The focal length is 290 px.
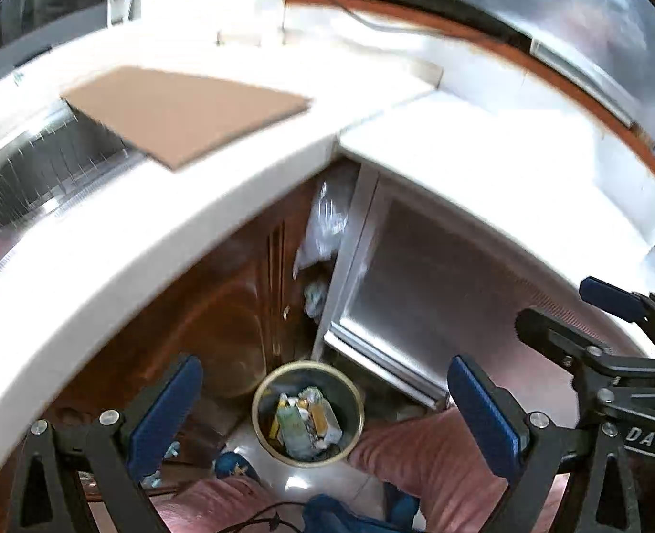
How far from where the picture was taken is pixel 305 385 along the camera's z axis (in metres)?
0.71

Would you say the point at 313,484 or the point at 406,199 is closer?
the point at 406,199

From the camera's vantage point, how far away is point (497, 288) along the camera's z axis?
0.28m

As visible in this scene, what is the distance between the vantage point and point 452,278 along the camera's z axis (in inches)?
12.01

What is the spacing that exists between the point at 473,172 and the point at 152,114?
0.32 m

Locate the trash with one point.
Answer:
(306, 427)

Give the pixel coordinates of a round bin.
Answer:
[259,420]

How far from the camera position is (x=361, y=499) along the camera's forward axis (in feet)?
2.03

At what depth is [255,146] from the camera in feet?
0.69

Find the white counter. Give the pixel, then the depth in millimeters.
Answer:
(490, 155), 292 millimeters

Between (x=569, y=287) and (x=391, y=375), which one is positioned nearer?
(x=569, y=287)

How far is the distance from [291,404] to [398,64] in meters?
0.85

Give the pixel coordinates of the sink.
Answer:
[36, 173]

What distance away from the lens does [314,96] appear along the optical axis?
302 mm

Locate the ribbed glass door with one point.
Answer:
(423, 292)

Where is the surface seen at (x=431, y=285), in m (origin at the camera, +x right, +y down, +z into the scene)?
(0.123, 0.022, 0.332)

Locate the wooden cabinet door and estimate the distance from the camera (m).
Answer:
(208, 312), 0.271 m

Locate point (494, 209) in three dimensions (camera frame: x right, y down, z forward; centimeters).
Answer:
(14.1, -4.9, 21.6)

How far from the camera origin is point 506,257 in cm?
21.9

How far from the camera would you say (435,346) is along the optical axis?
396mm

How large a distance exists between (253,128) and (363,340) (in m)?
0.37

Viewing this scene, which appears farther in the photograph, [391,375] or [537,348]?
[391,375]

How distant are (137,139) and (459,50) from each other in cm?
54.0
